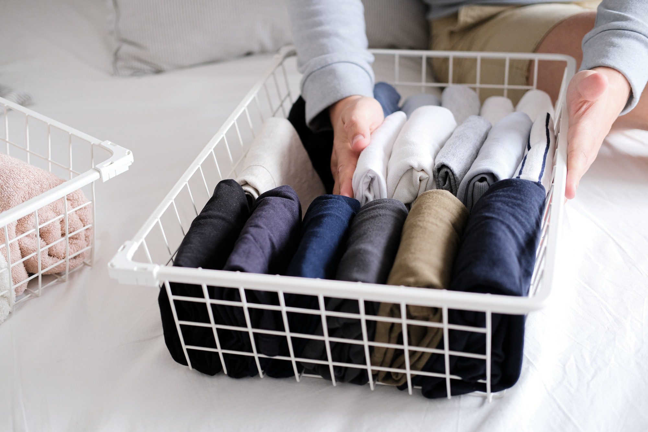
In this picture, how far from the camera is the folded clothing roll near <490, 274>? Roughly is fine. Write numbers in words.
Answer:
sixty-seven centimetres
